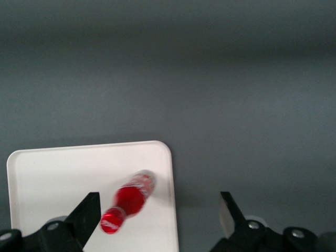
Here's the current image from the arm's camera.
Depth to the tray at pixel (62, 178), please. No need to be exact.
Depth: 43 cm.
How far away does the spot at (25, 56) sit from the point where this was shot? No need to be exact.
The camera is 43 cm from the spot at (25, 56).
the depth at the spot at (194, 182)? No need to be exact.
Maybe 42 cm.
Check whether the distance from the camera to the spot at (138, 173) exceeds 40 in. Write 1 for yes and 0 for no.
0
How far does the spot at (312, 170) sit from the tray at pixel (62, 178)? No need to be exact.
Just about 52 cm.
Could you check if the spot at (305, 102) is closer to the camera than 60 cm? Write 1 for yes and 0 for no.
1
